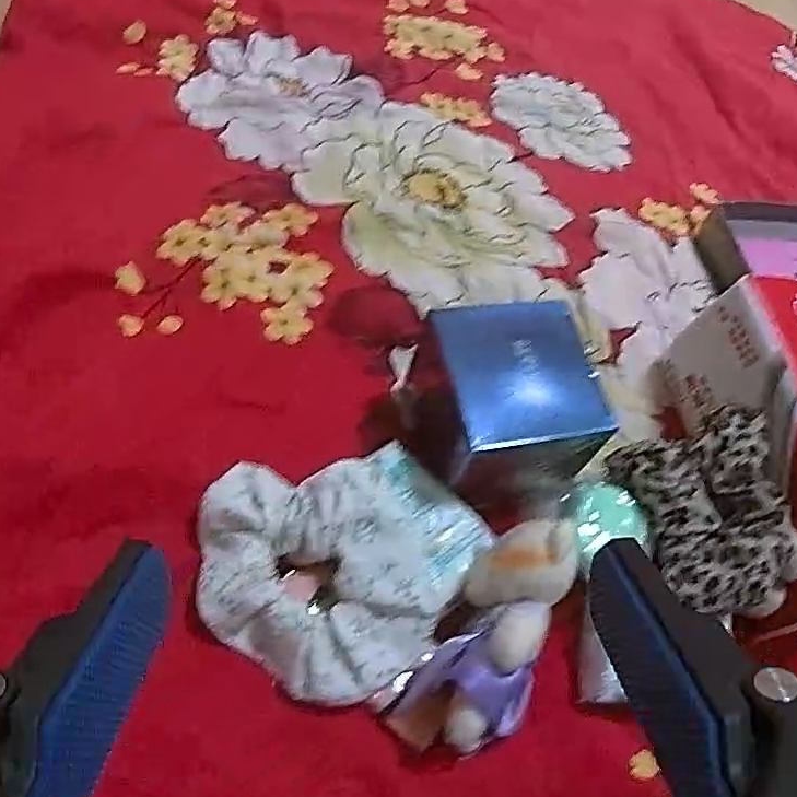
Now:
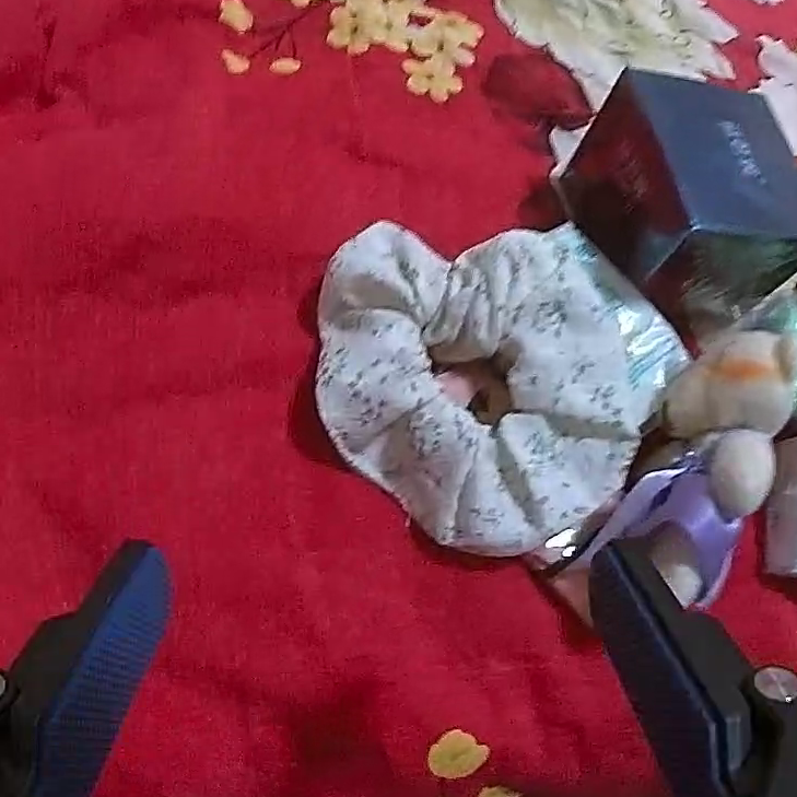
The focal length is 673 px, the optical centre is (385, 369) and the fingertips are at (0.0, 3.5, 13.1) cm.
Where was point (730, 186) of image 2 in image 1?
[518, 402]
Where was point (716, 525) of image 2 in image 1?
[490, 680]
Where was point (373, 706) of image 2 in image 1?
out of view
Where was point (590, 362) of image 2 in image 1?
[395, 562]
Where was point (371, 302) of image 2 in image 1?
[233, 527]
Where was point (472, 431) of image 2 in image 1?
[308, 619]
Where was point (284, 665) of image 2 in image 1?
[189, 785]
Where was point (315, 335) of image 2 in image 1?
[198, 551]
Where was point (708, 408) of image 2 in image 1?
[492, 589]
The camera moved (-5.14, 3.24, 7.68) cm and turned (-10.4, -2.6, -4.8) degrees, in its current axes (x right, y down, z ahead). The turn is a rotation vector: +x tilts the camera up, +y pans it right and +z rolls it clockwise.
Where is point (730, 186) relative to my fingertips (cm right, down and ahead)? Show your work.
In image 1: (518, 402)
Lens distortion: too large to triangulate
Depth ≈ 20.8 cm
Right of the camera ≈ 12.2 cm
Down from the camera ≈ -6.4 cm
From the fingertips = (right, down, depth) − fingertips = (12.2, -6.4, 20.8) − (0.0, 3.5, 13.1) = (12.2, -9.9, 7.7) cm
If I closed now, would that point be between the fingertips? no
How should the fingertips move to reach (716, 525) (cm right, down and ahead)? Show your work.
In image 1: (490, 680)
Lens distortion: too large to triangulate
Depth ≈ 17.2 cm
Right of the camera ≈ 9.5 cm
Down from the camera ≈ 4.5 cm
From the fingertips = (right, down, depth) − fingertips = (9.5, 4.5, 17.2) − (0.0, 3.5, 13.1) = (9.5, 1.0, 4.1) cm
If I closed now, would that point be between the fingertips? no
